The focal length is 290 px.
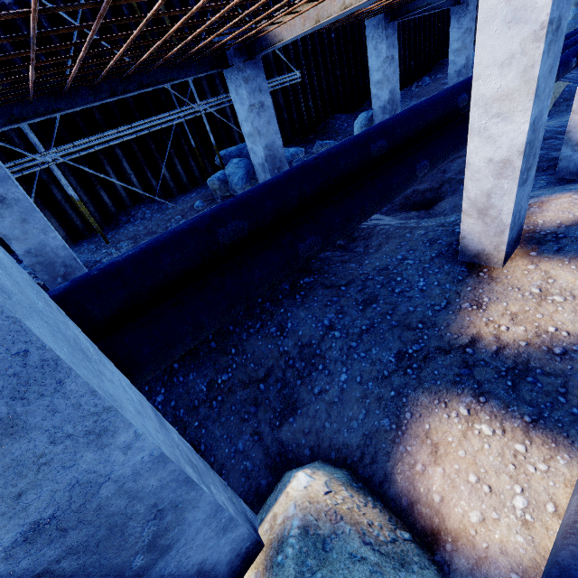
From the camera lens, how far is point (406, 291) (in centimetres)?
440

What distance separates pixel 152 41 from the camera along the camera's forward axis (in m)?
3.41

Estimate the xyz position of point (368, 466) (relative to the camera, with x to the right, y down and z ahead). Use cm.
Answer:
(86, 192, 312)

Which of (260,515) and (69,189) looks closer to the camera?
(260,515)

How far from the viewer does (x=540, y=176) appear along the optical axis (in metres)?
7.38

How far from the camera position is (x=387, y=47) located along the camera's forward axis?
8.21 metres

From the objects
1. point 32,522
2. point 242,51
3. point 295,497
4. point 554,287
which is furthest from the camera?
point 242,51

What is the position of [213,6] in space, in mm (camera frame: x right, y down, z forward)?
(-762, -2853, 2922)

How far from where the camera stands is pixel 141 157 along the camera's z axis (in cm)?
898

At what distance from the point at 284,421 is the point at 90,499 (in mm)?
2946

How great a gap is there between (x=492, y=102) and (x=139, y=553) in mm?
4856

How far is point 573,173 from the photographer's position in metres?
6.77

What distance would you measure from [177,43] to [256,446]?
5.56 m

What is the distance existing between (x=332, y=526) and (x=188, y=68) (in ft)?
23.5

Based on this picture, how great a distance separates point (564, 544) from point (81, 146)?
31.3 feet

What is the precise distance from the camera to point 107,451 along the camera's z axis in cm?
114

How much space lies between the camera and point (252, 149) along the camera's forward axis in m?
6.96

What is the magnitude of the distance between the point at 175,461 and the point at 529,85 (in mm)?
4446

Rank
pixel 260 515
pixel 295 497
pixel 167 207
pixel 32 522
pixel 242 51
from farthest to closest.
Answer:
pixel 167 207, pixel 242 51, pixel 260 515, pixel 295 497, pixel 32 522

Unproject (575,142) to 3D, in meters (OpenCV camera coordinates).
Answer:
(6.40, -3.27, 6.45)

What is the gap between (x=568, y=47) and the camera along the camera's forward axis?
11.6 meters

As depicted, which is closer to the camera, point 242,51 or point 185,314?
point 185,314

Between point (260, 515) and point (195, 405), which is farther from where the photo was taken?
point (195, 405)
